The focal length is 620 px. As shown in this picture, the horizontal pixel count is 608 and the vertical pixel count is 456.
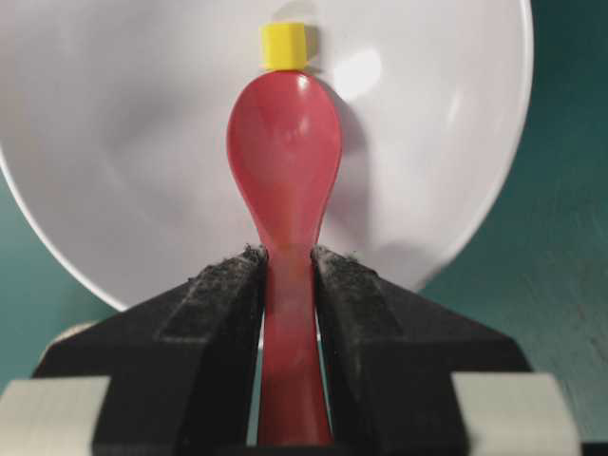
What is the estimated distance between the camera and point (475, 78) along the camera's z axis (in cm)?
17.2

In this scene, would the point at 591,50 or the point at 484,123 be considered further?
the point at 591,50

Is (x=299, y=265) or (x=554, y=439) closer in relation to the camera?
(x=554, y=439)

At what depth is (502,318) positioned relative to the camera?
227 millimetres

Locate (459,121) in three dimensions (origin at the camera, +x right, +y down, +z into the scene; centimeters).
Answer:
(4.6, -3.3, 17.7)

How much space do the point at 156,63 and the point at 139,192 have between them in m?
0.047

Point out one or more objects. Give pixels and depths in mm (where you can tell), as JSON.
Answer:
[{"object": "handle", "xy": [287, 314], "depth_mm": 153}, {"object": "block", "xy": [283, 46], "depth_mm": 206}, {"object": "spoon", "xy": [286, 142]}]

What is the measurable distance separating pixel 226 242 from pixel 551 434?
0.144 meters

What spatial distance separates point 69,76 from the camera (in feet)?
0.645

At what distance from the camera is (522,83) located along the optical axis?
15.4 centimetres

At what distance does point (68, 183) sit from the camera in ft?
0.631

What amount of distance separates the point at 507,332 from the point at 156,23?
0.167 meters

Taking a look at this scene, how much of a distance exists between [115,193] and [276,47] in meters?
0.072

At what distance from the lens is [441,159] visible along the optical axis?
18.0 cm

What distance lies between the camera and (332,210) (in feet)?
0.657

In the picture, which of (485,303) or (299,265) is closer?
(299,265)

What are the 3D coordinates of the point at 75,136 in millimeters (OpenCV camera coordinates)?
(-72, -32, 197)

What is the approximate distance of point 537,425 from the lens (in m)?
0.071
